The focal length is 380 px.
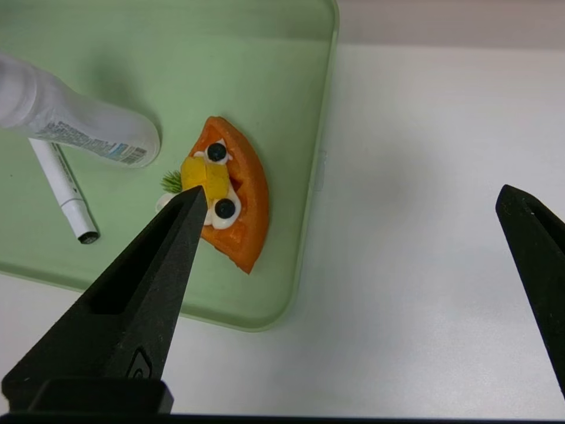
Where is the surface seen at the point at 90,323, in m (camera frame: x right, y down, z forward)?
(-0.034, 0.020, 0.072)

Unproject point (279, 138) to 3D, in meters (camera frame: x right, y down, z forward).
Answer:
(-0.002, -0.058, 0.300)

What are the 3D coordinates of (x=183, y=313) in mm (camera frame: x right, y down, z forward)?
(-76, 79, 305)

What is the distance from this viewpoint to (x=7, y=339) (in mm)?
362

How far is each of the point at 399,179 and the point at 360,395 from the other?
0.512ft

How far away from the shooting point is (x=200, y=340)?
30.5 cm

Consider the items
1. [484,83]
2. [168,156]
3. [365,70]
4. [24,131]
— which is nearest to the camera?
[24,131]

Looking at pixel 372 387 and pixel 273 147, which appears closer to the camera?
pixel 372 387

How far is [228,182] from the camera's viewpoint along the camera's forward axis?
10.03 inches

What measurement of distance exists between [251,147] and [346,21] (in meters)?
0.12

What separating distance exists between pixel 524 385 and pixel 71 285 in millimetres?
360

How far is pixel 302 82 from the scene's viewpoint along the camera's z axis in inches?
11.78

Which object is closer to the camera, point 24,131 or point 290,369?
point 24,131

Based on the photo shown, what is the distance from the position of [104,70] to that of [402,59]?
0.26m

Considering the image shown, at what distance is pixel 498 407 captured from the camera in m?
0.24

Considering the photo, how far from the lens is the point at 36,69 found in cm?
22.9

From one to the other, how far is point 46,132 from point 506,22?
0.31 m

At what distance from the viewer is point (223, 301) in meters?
0.30

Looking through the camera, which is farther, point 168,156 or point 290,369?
point 168,156

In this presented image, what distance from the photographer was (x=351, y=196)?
11.02 inches

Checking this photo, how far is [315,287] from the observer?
0.28m

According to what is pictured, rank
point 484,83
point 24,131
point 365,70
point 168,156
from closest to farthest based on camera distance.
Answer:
1. point 24,131
2. point 484,83
3. point 365,70
4. point 168,156

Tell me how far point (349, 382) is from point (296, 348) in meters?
0.04
